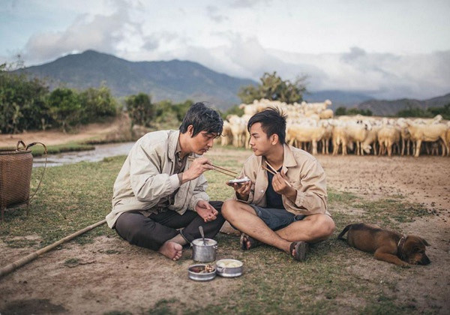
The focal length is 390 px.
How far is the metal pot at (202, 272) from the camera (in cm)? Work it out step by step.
Edges: (187, 272), (216, 272)
Actual size ~ 25.5 cm
Size in the image = 216 - 187 = 29 px
Depth = focal length * actual size / size in the image = 390 * 25.5 / 29 = 342.9 cm
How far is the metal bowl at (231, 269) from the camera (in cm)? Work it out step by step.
Edges: (215, 267), (243, 267)
Actual size ~ 25.4 cm
Size in the image = 243 - 215 = 28 px
Depth = focal length * actual size / size in the image = 390 * 25.4 / 28 = 353.8 cm
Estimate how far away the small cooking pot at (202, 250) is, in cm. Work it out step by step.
Edges: (191, 247), (217, 247)
Actual size ~ 26.6 cm
Size in the image = 217 - 191 = 26 px
Depth = focal length * actual size / size in the image = 390 * 26.6 / 26 = 399.0 cm
